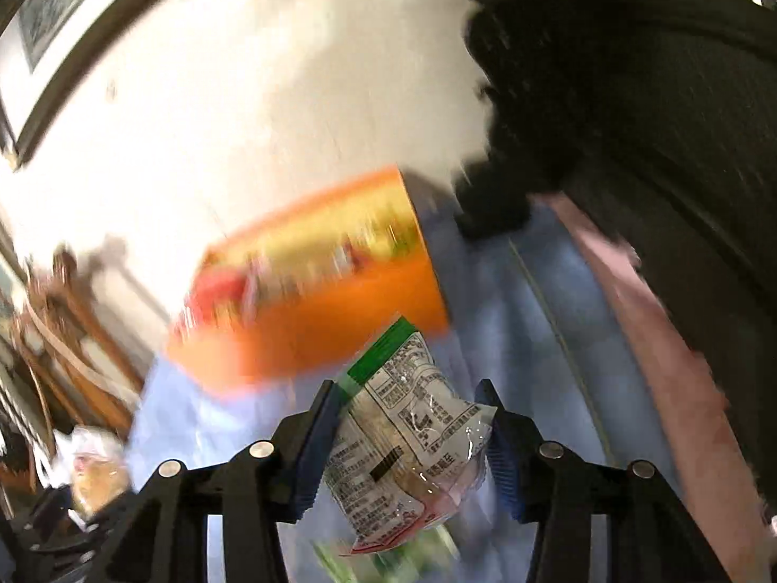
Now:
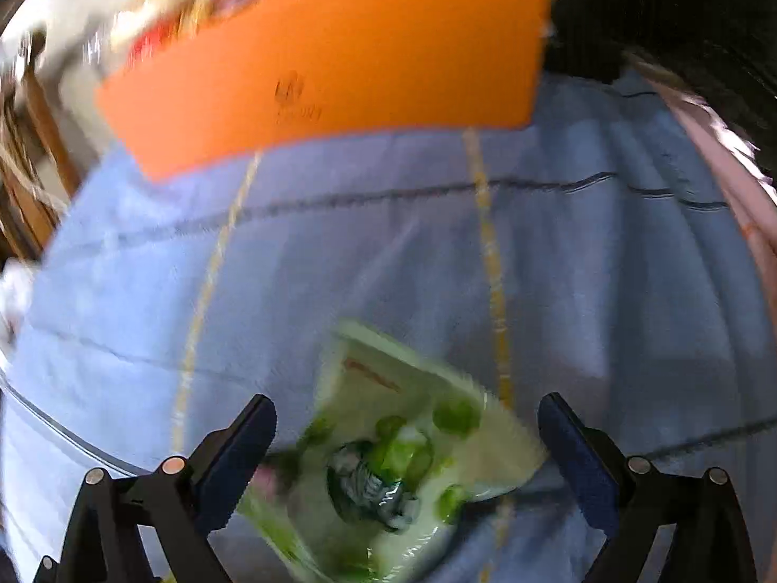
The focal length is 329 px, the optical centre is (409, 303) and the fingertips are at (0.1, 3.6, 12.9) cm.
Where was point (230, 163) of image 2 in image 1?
[272, 385]
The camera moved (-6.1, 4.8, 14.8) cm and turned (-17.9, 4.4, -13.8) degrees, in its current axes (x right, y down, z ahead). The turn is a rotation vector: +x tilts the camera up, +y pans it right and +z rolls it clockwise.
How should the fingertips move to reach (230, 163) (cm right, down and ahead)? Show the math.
Match in image 1: (272, 385)
Lens distortion: too large to triangulate
Estimated depth ≈ 20.5 cm
Right of the camera ≈ -13.6 cm
Down from the camera ≈ -10.6 cm
Offset = (right, down, depth) - fingertips = (-13.6, -10.6, 20.5) - (0.1, 3.6, 12.9) = (-13.7, -14.2, 7.6) cm
If I closed now, would that point be between the fingertips? no
